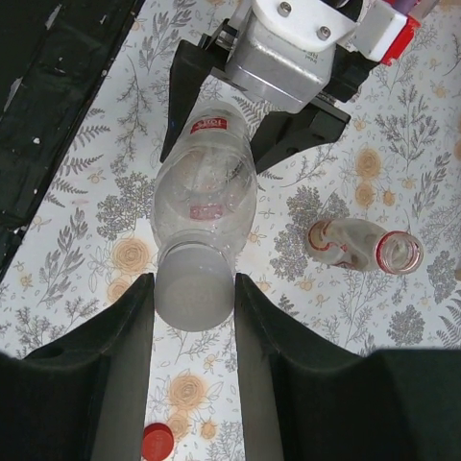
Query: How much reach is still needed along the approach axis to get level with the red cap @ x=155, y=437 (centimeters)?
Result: 1.4 cm
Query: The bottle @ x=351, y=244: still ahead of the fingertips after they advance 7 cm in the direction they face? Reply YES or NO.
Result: YES
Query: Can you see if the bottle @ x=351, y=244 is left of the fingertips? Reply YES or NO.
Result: NO
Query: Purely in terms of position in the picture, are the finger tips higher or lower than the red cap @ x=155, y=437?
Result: higher
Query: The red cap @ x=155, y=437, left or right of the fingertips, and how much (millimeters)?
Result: 48 mm left
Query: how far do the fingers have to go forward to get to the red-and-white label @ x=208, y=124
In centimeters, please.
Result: 13.0 cm
